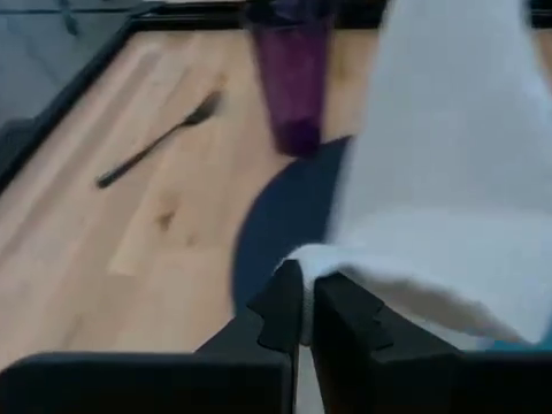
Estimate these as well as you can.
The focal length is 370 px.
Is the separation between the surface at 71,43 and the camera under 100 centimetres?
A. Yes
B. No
B. No
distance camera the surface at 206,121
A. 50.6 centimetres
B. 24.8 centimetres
A. 50.6 centimetres
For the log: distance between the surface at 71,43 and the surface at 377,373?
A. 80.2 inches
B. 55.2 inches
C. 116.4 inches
C. 116.4 inches
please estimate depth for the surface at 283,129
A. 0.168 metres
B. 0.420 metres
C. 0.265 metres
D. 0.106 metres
B. 0.420 metres
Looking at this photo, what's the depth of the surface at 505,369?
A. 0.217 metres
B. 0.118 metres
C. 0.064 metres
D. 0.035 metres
D. 0.035 metres
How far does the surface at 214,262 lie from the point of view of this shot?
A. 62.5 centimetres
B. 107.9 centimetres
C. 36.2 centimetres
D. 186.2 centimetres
C. 36.2 centimetres
